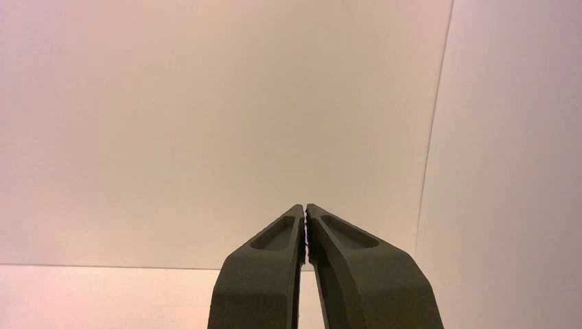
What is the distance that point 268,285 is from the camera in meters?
0.071

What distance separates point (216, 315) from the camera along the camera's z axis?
69 millimetres

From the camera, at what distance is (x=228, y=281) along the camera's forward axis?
72 millimetres

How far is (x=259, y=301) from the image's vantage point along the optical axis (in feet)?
0.227

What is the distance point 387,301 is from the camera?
0.069 metres

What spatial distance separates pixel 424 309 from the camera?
0.226 feet

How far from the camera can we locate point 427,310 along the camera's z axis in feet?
0.226

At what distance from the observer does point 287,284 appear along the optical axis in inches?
2.79
